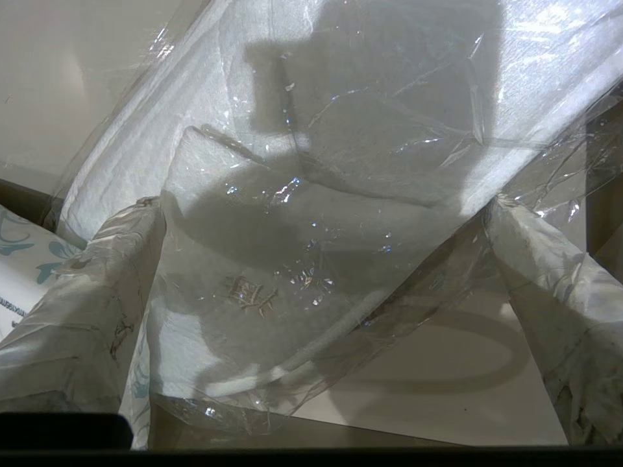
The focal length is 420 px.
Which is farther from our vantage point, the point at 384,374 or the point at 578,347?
the point at 384,374

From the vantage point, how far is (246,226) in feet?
0.415

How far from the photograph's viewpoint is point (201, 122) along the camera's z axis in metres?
0.123

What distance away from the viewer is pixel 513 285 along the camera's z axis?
10.2cm

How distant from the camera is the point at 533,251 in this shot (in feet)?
0.311

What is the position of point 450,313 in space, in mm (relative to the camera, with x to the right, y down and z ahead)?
(56, 33, 173)

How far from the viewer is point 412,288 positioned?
0.542 feet

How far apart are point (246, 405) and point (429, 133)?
16.2cm

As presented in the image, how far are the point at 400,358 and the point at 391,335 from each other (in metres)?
0.015

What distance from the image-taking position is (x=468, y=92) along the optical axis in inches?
4.10

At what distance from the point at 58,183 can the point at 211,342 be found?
0.110 meters

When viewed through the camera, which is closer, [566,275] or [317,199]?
[566,275]

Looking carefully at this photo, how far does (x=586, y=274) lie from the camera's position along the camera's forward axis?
86mm

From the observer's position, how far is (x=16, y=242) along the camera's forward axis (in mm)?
149

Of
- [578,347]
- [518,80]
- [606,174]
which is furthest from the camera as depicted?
[606,174]

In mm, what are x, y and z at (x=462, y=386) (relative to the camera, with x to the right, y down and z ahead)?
(66, 67, 185)

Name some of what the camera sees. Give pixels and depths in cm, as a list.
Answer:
- plastic-wrapped white slipper (326,130): 11.3 cm
